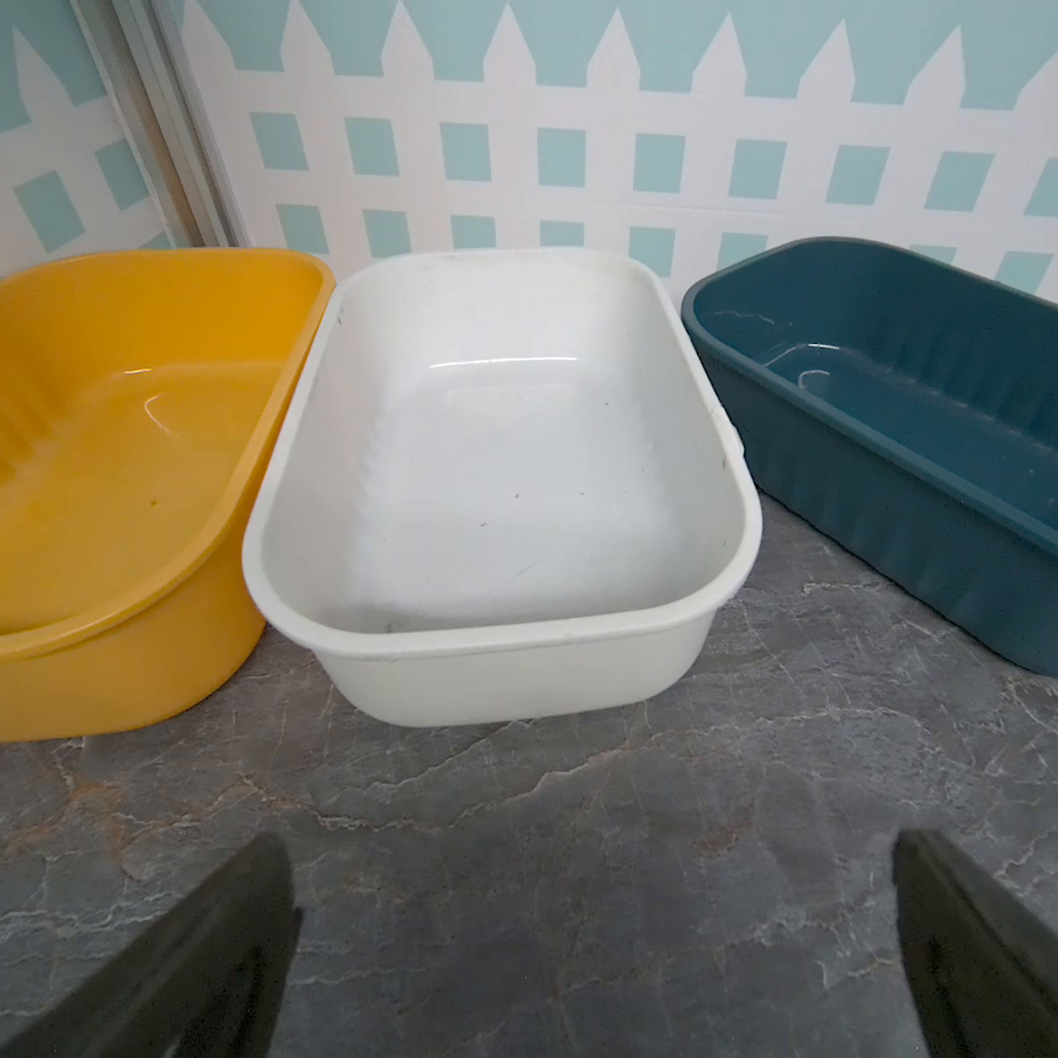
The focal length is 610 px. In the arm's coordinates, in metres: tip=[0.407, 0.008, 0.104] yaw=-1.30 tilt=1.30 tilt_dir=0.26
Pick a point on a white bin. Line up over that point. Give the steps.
White bin: pixel (501, 538)
Where the gripper would land: (579, 1018)
Error right in the picture: about -0.036 m
Error up in the picture: about 0.166 m
Picture right, in the arm's axes = (cos(yaw), sin(yaw)) = (cos(-1.30), sin(-1.30)) = (0.267, -0.964)
Picture up, in the arm's axes = (-sin(yaw), cos(yaw)) = (0.964, 0.267)
Move = error right * picture right + error up * picture up = -0.036 * (0.267, -0.964) + 0.166 * (0.964, 0.267) = (0.150, 0.079) m
New position = tip + move = (0.407, 0.008) + (0.150, 0.079) = (0.557, 0.087) m
Distance to move = sqrt(0.150^2 + 0.079^2) = 0.170 m
Lined up before the move (within 0.02 m)? 0.170 >= 0.02, so no
